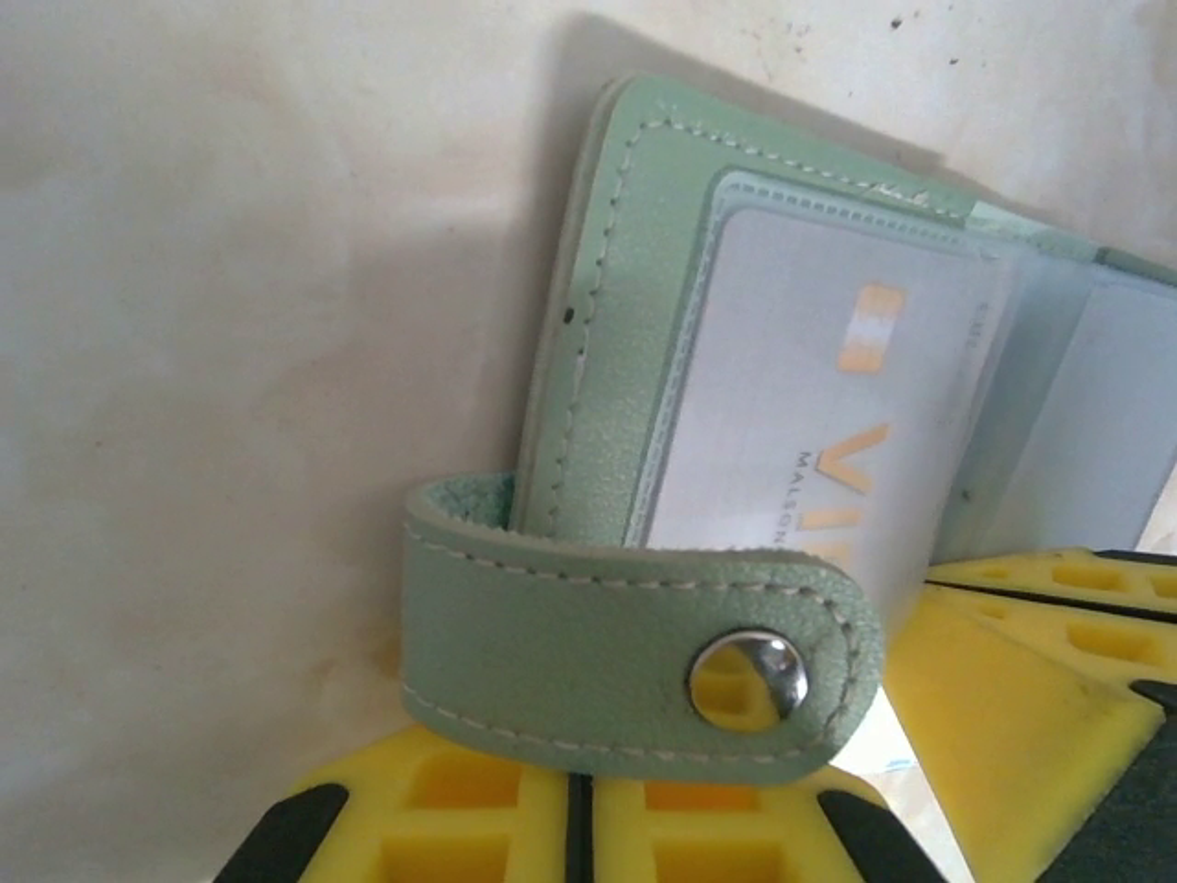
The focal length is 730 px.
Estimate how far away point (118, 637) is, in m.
0.065
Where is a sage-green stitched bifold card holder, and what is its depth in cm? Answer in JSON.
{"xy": [791, 322], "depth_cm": 8.3}
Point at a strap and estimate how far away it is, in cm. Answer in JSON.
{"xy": [554, 652], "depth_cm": 5.8}
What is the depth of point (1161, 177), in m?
0.127
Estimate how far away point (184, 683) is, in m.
0.070
